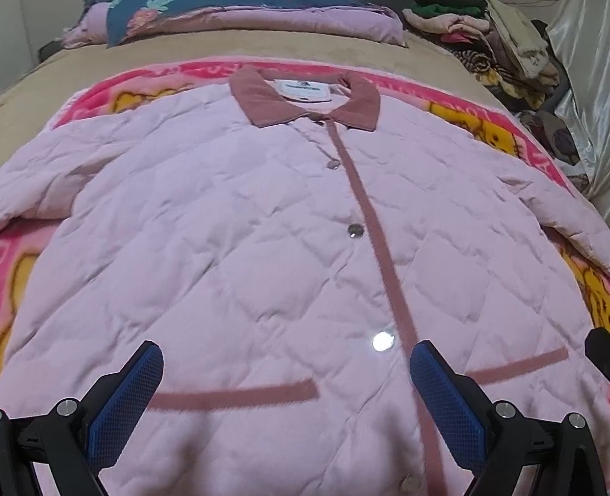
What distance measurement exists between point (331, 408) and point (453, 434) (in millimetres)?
98

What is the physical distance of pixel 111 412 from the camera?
6.1 cm

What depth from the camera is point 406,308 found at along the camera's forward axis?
0.208m

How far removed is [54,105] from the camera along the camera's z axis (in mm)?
481

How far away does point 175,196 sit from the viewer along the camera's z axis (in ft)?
0.828

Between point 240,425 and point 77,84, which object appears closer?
point 240,425

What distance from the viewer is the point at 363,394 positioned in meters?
0.164

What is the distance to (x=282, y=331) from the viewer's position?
0.609ft

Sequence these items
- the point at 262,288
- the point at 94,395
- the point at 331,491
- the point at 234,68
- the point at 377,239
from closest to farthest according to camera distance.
the point at 94,395
the point at 331,491
the point at 262,288
the point at 377,239
the point at 234,68

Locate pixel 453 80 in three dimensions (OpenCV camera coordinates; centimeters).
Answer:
(48.7, -54.1, 78.4)

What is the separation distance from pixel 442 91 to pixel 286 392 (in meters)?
0.773

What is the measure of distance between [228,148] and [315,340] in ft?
0.762

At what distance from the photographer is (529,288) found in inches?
9.22

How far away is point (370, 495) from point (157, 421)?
0.427 ft

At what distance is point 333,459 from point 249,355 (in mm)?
80

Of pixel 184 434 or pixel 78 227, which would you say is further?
pixel 78 227

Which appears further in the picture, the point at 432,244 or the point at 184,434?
the point at 432,244

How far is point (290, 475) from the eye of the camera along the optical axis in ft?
0.422

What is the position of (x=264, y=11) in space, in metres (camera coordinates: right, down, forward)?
(-0.132, -0.896, 0.878)

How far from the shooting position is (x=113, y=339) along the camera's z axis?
0.165 meters

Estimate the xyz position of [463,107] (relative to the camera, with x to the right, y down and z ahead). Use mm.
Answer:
(383, -337, 597)

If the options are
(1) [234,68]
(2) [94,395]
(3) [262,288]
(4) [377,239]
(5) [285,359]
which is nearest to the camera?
(2) [94,395]

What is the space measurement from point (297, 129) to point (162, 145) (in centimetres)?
16.5
